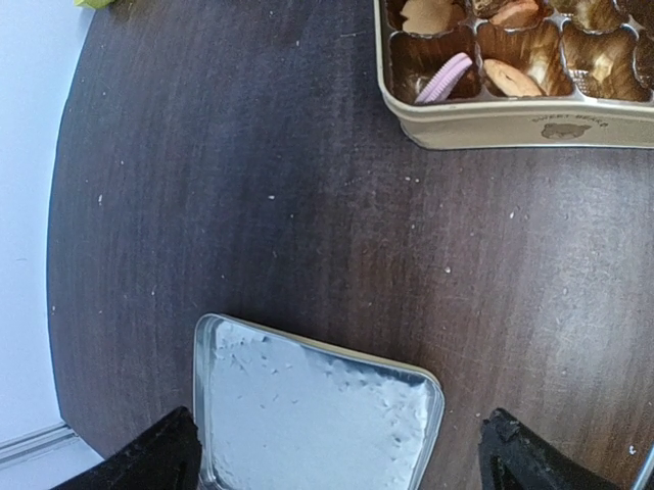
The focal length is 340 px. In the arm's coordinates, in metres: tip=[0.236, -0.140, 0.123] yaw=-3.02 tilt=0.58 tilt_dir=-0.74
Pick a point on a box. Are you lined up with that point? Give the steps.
Box: pixel (587, 50)
Spot straight below the gripper: (414, 344)
Gap right in the picture ≈ 0.107 m
Gap up in the picture ≈ 0.161 m
Picture right, in the arm's axes = (cos(yaw), sin(yaw)) = (cos(-3.02), sin(-3.02)) = (-0.993, -0.121)
Picture up, in the arm's axes = (-sin(yaw), cos(yaw)) = (0.121, -0.993)
Move = gap right × picture right + gap up × picture up = 0.107 × (-0.993, -0.121) + 0.161 × (0.121, -0.993) = (-0.087, -0.173) m
Goal = tip + move = (0.236, -0.140) + (-0.087, -0.173) = (0.149, -0.313) m
Length of the move = √((-0.087)² + (-0.173)²) = 0.194 m
Lined up (within 0.02 m)? 0.194 ≥ 0.02, so no
